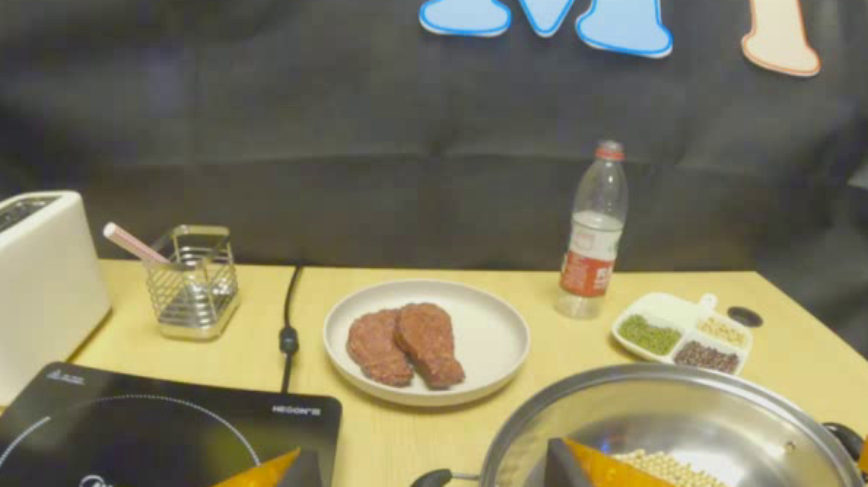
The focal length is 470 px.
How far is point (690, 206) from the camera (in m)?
0.66
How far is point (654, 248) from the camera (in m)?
0.69
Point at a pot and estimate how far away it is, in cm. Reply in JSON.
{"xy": [686, 411], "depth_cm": 33.4}
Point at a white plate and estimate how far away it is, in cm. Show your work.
Position in the image: (485, 321)
Endpoints: (326, 342), (528, 342)
Size in pixels = 528 - 326 = 202 px
True size ~ 22.1 cm
Distance from the camera = focal length * true size / size in pixels = 470 * 22.1 / 202 = 51.4 cm
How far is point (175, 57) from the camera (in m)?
0.52
